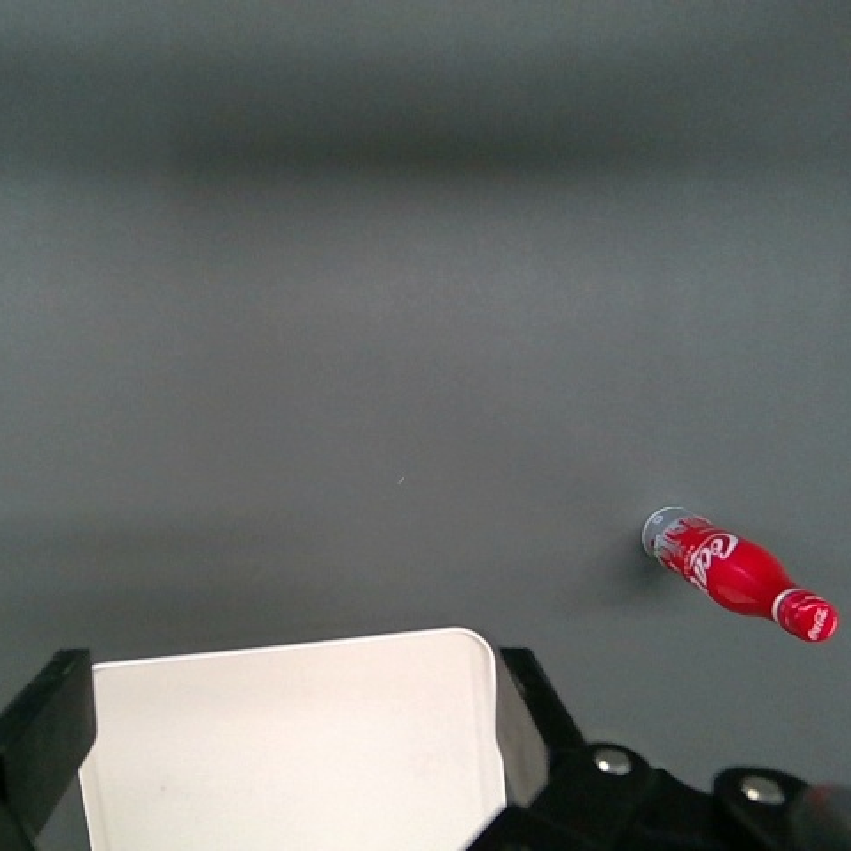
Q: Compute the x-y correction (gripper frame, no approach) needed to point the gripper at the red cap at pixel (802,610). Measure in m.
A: The gripper should go 0.300 m right and 0.094 m down.
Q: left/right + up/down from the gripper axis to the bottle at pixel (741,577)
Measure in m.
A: To line the gripper up with the bottle at pixel (741,577) in its own frame, it should move 0.290 m right and 0.089 m down.
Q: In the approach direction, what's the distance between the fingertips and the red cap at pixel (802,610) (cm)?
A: 25.5 cm forward.
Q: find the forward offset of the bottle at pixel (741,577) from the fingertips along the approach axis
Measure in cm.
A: Estimated 30.1 cm.
